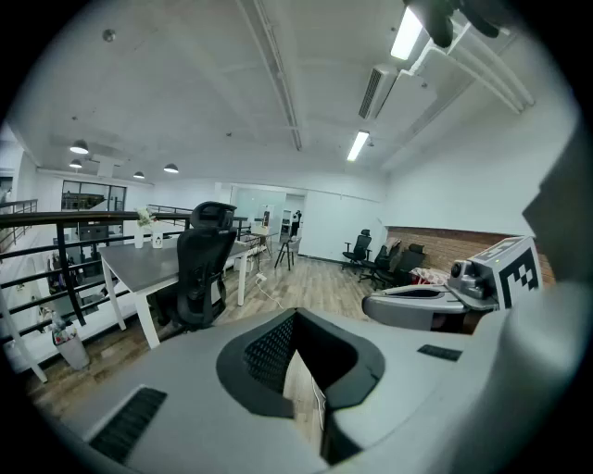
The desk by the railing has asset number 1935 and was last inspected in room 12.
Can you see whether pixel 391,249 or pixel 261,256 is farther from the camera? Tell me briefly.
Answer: That's pixel 261,256.
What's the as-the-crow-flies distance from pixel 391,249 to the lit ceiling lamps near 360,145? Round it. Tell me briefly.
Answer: approx 238 cm
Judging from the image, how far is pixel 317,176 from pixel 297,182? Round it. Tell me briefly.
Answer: 61 cm
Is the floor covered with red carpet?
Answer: No, it looks like wood planks.
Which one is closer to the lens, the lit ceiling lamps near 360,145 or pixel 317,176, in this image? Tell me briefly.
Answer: The lit ceiling lamps near 360,145 is nearer.
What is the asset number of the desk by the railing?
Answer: The desk by the railing has asset number 1935.
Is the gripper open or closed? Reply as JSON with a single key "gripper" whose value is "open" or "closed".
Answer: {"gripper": "open"}
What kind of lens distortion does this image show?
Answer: Strong fisheye distortion with dark corners
